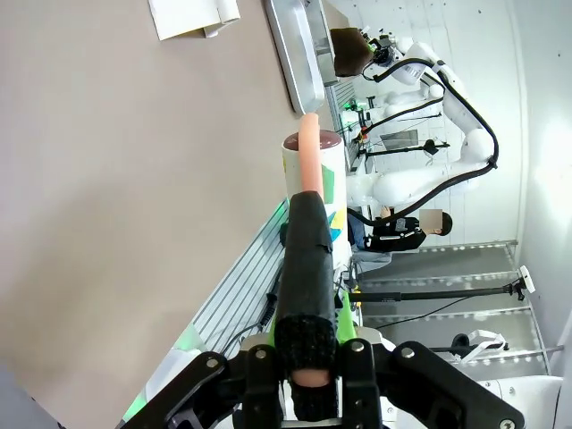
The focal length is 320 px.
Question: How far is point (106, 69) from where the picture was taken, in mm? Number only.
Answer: 276

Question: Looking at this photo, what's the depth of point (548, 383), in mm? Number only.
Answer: 267

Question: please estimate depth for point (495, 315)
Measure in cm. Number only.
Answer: 323.7

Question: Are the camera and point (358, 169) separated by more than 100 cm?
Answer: yes

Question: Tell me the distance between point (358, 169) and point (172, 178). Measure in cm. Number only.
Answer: 228.3

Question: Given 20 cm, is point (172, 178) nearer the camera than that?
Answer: no

